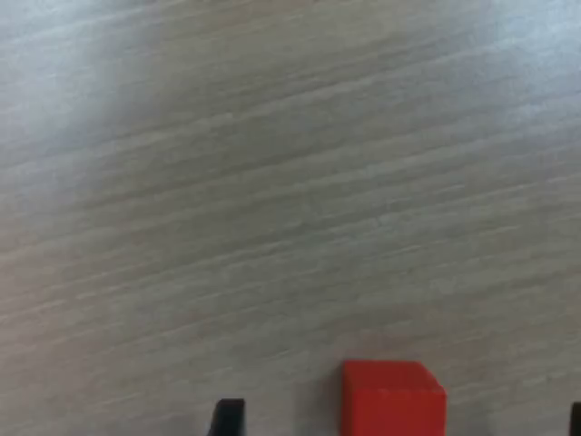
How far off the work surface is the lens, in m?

0.171 m

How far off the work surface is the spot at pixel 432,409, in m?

0.026 m

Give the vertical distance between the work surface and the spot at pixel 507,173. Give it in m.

0.000 m

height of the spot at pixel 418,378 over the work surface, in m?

0.015 m

